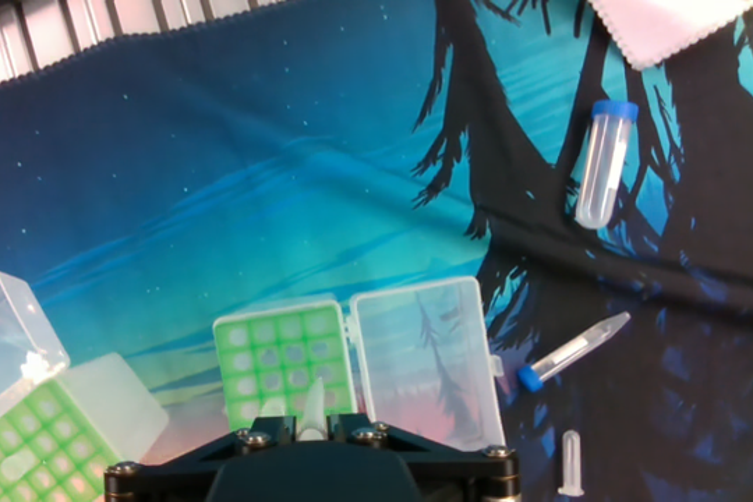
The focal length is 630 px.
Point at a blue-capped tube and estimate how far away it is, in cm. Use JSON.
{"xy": [601, 162], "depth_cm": 52.3}
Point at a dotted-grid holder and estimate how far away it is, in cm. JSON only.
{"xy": [279, 366], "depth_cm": 42.2}
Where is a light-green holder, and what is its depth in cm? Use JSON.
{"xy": [13, 448], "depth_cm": 42.7}
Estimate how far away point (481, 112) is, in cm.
54.2
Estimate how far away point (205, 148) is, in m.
0.551
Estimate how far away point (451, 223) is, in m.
0.541
